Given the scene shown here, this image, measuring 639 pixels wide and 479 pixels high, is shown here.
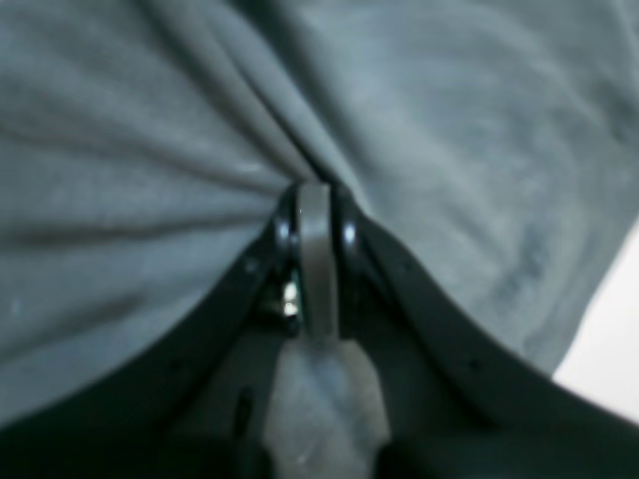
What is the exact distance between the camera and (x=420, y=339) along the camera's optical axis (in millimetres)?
63

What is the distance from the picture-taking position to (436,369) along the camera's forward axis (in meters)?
0.058

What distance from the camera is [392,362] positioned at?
7.8 cm

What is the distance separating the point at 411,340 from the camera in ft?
0.217

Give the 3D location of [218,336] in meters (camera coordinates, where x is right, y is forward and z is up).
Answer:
(-0.017, 0.064, -0.017)

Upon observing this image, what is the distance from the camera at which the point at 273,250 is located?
89 mm

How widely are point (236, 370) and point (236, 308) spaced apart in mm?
12

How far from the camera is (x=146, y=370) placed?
0.186 feet

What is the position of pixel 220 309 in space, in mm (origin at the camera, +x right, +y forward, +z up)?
(-19, 71, -13)

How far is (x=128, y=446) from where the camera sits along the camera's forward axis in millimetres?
39

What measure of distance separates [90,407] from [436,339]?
0.174 feet

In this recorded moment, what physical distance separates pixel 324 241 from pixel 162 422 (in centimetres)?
5.4

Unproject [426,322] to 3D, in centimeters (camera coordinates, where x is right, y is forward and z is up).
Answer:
(2.0, 6.6, -1.5)

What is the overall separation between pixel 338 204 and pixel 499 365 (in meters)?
0.055

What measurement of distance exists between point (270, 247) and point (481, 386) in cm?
5.5

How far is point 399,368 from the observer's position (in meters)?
0.075

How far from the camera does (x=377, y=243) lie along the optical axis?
0.087 m
